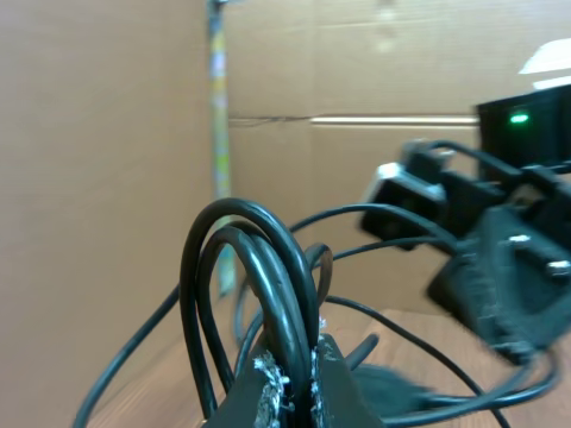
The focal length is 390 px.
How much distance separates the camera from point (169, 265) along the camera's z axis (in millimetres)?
775

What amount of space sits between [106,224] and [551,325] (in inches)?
23.76

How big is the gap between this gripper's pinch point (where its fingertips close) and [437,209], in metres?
0.162

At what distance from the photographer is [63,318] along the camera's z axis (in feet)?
1.828

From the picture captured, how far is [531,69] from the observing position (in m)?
0.687

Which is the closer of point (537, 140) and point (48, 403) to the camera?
point (537, 140)

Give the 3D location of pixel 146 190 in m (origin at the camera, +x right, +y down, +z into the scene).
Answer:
(-0.244, -0.041, 0.697)

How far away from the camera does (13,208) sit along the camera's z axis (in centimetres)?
48.1

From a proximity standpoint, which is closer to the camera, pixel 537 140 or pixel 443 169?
pixel 443 169

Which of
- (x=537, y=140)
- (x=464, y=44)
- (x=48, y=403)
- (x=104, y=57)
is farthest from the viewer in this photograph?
(x=464, y=44)

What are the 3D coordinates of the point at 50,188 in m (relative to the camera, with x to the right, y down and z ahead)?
(-0.309, -0.034, 0.523)

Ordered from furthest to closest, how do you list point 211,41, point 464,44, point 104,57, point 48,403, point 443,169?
point 211,41, point 464,44, point 104,57, point 48,403, point 443,169

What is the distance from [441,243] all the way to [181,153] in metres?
0.646

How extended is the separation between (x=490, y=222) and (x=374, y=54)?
0.673m

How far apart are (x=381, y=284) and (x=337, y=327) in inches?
5.90

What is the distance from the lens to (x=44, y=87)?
503mm

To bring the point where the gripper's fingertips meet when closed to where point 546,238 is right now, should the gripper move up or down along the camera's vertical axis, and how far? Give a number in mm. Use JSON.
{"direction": "up", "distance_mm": 21}

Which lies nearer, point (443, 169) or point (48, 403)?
point (443, 169)

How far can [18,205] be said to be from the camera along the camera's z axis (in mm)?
485

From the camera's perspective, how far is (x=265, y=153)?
909 mm

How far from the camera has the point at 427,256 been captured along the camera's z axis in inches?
33.01

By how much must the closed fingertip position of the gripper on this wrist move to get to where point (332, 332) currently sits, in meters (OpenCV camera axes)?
(0.096, 0.216, 0.717)

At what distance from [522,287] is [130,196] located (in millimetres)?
612

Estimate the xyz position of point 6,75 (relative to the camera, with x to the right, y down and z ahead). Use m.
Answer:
(-0.321, -0.160, 0.459)

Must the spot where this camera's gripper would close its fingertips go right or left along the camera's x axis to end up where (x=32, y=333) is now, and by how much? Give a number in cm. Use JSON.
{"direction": "left", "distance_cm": 33.2}

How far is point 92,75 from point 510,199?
0.572 meters

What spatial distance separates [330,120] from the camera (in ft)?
2.749
